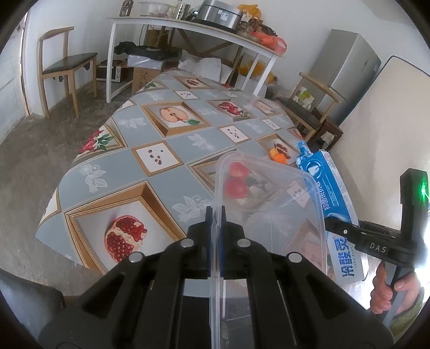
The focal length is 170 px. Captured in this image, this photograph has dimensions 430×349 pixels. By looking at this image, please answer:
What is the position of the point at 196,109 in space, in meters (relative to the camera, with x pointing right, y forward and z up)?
(-0.053, 0.420, 0.165)

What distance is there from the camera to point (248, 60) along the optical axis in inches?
70.83

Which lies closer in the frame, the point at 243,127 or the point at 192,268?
the point at 192,268

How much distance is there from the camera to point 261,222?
0.561 feet

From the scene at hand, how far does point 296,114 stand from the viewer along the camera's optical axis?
42.35 inches

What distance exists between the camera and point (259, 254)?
69 mm

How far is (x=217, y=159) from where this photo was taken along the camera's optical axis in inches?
12.30

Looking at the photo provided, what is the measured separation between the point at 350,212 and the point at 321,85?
1457 mm

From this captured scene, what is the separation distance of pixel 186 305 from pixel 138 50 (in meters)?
1.40

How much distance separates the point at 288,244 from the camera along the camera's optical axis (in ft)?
0.52

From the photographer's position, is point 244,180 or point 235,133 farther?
point 235,133

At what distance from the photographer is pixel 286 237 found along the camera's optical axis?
16.1cm

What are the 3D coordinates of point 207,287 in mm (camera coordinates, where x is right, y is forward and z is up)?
(-10, 158, -136)

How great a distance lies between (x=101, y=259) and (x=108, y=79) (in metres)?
1.34

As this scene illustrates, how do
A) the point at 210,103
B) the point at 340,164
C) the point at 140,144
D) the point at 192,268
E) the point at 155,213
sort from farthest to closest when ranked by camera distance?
the point at 340,164 → the point at 210,103 → the point at 140,144 → the point at 155,213 → the point at 192,268

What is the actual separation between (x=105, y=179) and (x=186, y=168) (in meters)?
0.13

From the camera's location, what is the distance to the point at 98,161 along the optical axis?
21.0cm
